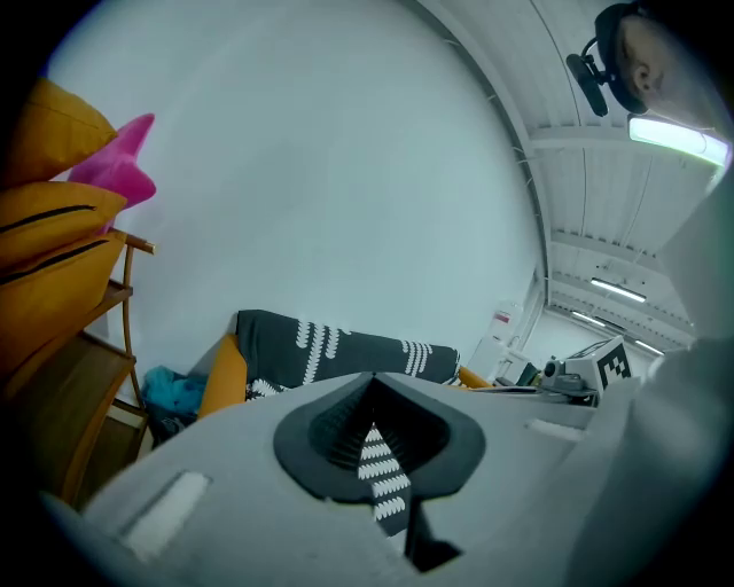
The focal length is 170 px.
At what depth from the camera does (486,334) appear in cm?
169.2

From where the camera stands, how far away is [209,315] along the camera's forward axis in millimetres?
474

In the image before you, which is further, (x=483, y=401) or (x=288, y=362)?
(x=288, y=362)

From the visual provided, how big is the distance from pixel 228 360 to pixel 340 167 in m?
0.739

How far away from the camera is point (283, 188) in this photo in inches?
19.29

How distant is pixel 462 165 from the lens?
33.65 inches

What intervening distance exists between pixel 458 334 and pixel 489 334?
0.731 m

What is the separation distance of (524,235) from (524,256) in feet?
0.943

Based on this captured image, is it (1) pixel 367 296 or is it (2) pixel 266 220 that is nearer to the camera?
(2) pixel 266 220

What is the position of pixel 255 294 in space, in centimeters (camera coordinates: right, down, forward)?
(-39.8, 1.0, 54.2)

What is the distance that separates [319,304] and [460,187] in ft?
3.404

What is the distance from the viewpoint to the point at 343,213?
0.618 meters

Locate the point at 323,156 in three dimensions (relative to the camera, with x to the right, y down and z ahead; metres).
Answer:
(-0.159, -0.478, 0.512)

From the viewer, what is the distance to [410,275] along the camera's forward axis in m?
0.866

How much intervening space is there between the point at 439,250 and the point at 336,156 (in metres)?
0.705

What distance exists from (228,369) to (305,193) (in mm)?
601

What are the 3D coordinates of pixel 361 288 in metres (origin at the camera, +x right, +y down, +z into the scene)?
(-0.031, -0.012, 0.748)

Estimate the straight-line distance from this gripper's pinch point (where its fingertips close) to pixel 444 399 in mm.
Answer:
48

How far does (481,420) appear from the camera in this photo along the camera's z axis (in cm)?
5.2

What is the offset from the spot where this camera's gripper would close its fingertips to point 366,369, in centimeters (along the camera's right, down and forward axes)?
(-2.0, 32.1, 66.9)

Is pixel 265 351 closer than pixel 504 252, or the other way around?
pixel 265 351

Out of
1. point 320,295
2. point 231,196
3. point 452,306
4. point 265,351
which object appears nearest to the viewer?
point 231,196

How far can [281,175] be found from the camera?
1.548 ft

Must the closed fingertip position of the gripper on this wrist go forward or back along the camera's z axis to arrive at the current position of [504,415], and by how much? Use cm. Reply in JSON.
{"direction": "back", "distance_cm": 5.8}

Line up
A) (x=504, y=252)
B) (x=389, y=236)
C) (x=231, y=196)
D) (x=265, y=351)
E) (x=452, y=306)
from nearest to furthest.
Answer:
(x=231, y=196) → (x=265, y=351) → (x=389, y=236) → (x=452, y=306) → (x=504, y=252)

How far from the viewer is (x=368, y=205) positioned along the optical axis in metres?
0.656

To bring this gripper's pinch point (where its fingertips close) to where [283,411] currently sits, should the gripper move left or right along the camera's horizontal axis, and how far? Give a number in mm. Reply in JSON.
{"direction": "left", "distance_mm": 45}
